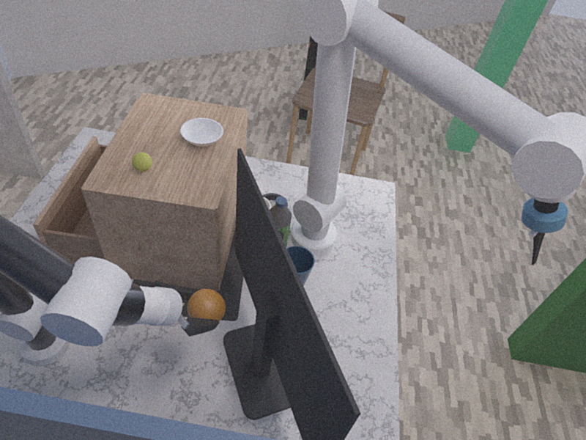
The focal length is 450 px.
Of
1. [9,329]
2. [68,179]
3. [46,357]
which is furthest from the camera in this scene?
[68,179]

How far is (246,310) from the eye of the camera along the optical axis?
3.771ft

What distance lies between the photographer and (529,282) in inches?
89.57

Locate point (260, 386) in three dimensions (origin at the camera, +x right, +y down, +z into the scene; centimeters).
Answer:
(-7.4, 37.7, 101.2)

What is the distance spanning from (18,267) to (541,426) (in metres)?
1.97

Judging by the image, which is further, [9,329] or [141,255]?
[141,255]

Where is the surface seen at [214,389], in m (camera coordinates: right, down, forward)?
(-0.176, 0.382, 1.005)

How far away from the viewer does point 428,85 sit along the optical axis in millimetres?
786

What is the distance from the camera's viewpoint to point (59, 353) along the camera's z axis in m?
1.00

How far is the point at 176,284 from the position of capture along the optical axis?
3.847 ft

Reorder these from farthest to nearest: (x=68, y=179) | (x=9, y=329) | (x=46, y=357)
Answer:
(x=68, y=179) > (x=46, y=357) > (x=9, y=329)

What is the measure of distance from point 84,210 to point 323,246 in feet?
2.29

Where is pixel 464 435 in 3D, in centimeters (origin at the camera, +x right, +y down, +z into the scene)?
(66.2, 83.2, 172.6)

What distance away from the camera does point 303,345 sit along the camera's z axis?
728mm

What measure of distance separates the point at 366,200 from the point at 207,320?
860mm

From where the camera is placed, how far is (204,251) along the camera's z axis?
1.06 m

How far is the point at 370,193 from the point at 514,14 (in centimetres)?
154.8

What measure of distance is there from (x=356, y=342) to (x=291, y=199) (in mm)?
515

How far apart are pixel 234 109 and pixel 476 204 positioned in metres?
1.91

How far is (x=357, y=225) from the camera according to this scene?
1.40 meters

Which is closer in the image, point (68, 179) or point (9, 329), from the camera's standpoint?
point (9, 329)

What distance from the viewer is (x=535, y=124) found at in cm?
71.7
